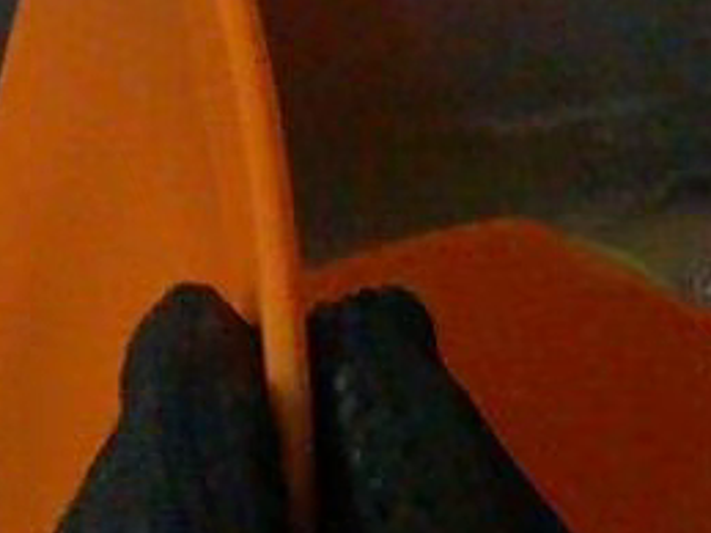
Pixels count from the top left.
what depth is the point at (358, 484) at
(A) 2 centimetres
(B) 13 centimetres
(C) 7 centimetres
(D) 4 centimetres
Answer: C
The point at (588, 141) vs the point at (138, 482), which is nearer the lens?
(A) the point at (588, 141)
(B) the point at (138, 482)
Answer: B
So how far away from us is the point at (424, 355) in this picture?
(A) 8 centimetres
(B) 17 centimetres
(C) 12 centimetres
Answer: A
How far is the point at (495, 517) from where the picture was taken?
(A) 4 centimetres
(B) 7 centimetres
Answer: B
which one is more distant the point at (215, 402) or the point at (673, 210)
(A) the point at (673, 210)
(B) the point at (215, 402)
Answer: A
Judging from the image, how far is the point at (673, 210) from the point at (215, 402)?
(A) 21 centimetres
(B) 32 centimetres
Answer: B
Report the point-to-point distance between the point at (588, 141) and the point at (138, 482).
(A) 73 centimetres
(B) 48 centimetres
(C) 31 centimetres
(D) 113 centimetres
Answer: C
